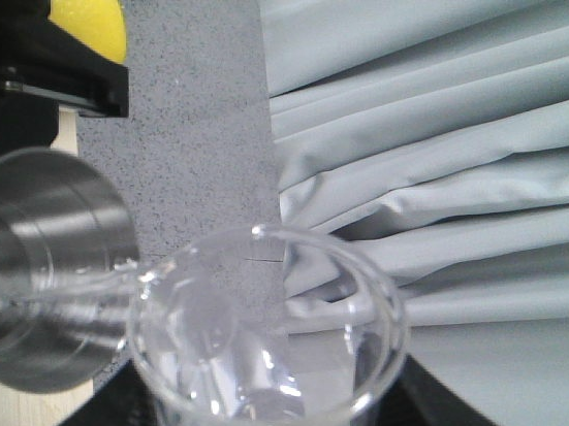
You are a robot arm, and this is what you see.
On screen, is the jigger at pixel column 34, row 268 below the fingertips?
no
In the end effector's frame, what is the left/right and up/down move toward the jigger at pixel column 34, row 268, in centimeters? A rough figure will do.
6 cm left, 2 cm up
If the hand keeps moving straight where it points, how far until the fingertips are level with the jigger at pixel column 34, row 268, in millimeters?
11 mm
